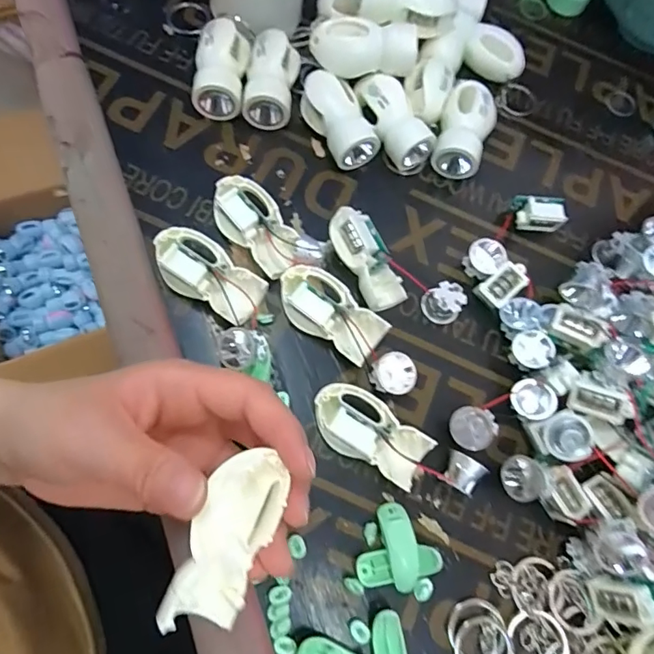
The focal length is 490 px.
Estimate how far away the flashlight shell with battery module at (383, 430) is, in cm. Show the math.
Edge pixels: (315, 397), (423, 459)
Real size ≈ 6.7 cm
Apparent size = √((423 - 315)² + (459 - 397)²) = 125 px
Distance from the camera = focal length × real size / apparent size = 490 × 6.7 / 125 = 26.3 cm
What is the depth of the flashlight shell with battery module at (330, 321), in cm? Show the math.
Edge pixels: (280, 276), (376, 347)
Real size ≈ 6.9 cm
Apparent size = √((376 - 280)² + (347 - 276)²) = 119 px
Distance from the camera = focal length × real size / apparent size = 490 × 6.9 / 119 = 28.4 cm
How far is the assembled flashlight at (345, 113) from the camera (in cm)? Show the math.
Edge pixels: (307, 75), (369, 162)
Real size ≈ 7.1 cm
Apparent size = √((369 - 307)² + (162 - 75)²) = 107 px
Distance from the camera = focal length × real size / apparent size = 490 × 7.1 / 107 = 32.5 cm
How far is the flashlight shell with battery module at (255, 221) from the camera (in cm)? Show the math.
Edge pixels: (215, 184), (294, 263)
Real size ≈ 6.7 cm
Apparent size = √((294 - 215)² + (263 - 184)²) = 112 px
Distance from the camera = focal length × real size / apparent size = 490 × 6.7 / 112 = 29.3 cm
